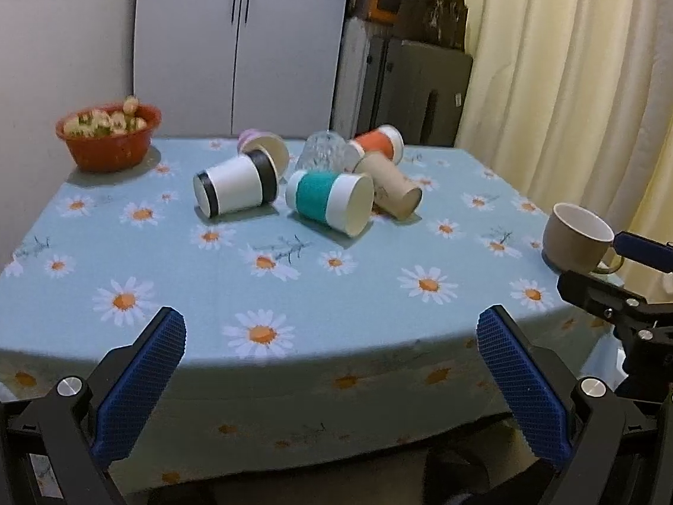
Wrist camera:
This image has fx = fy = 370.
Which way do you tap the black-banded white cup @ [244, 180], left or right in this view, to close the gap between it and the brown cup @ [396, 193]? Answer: Right
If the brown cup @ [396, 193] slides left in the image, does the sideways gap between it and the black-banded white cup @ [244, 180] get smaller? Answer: Yes
